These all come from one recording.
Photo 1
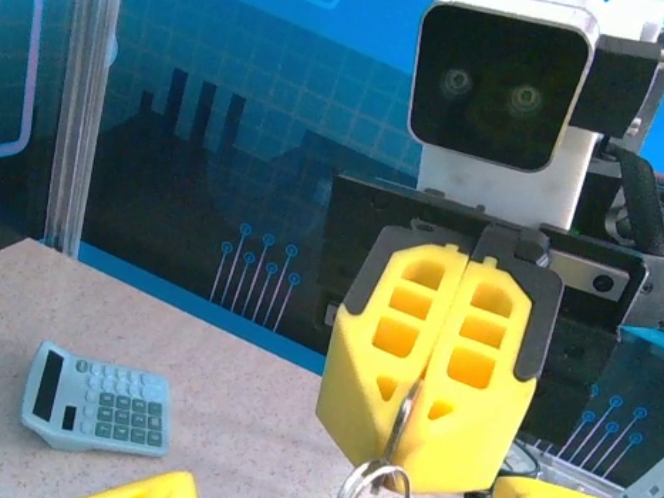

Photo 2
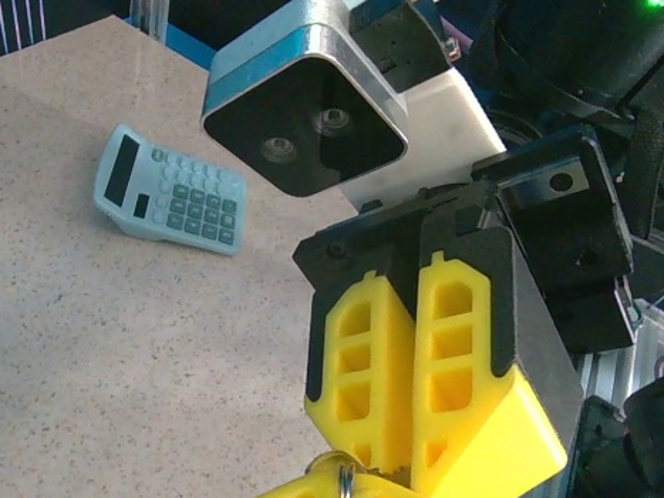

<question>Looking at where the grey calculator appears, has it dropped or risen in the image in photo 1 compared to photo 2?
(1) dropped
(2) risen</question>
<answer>(1)</answer>
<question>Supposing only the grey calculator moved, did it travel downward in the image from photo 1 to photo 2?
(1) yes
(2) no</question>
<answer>(2)</answer>
